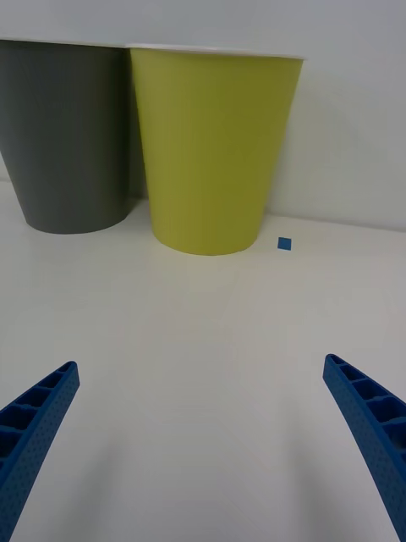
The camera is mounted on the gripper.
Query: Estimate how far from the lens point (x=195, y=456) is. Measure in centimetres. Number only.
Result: 21
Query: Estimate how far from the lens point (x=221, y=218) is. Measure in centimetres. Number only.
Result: 41
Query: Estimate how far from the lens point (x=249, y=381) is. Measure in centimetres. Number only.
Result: 27
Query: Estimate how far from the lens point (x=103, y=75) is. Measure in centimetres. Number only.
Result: 37
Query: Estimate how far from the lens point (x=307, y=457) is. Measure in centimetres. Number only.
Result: 22
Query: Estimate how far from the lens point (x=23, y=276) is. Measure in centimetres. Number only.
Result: 37
